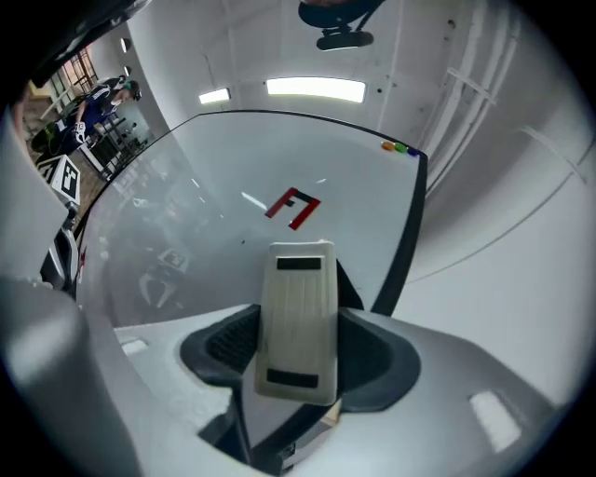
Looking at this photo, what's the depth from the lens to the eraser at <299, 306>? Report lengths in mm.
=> The eraser at <299, 306> is at a depth of 90 millimeters.
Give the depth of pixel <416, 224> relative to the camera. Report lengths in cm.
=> The range from the camera to pixel <416, 224> is 17.2 centimeters.
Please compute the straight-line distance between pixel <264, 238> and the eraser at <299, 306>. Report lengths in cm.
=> Taking depth into account, pixel <264, 238> and the eraser at <299, 306> are 9.7 centimeters apart.
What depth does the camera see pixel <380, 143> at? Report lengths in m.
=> Along the camera's viewing axis, pixel <380, 143> is 0.292 meters out.
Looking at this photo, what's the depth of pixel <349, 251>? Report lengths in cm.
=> The distance between the lens and pixel <349, 251> is 15.4 centimeters.
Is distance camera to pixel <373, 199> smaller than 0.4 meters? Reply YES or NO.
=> YES.
